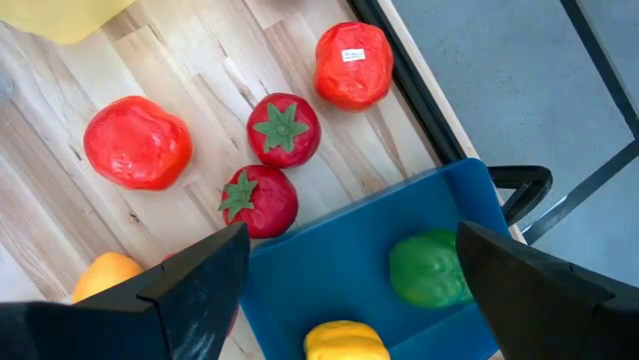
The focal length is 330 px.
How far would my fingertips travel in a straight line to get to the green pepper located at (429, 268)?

Estimated at 206 millimeters.

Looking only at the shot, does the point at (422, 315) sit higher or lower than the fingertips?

In the shot, the point at (422, 315) appears lower than the fingertips.

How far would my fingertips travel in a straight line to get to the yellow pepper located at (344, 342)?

Estimated at 222 millimeters.

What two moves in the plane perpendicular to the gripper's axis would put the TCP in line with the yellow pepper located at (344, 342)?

Move the gripper 8 millimeters right and 182 millimeters down.

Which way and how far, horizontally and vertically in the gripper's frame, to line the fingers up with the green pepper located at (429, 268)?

The alignment correction needed for the green pepper located at (429, 268) in the tool frame is 83 millimeters right and 118 millimeters down.

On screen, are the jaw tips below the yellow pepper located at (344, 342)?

No.

